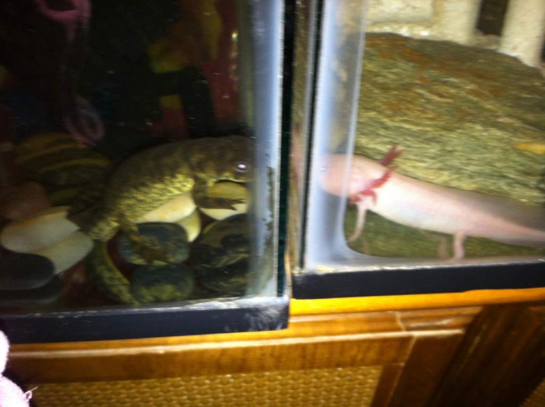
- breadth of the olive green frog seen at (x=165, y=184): 7 cm
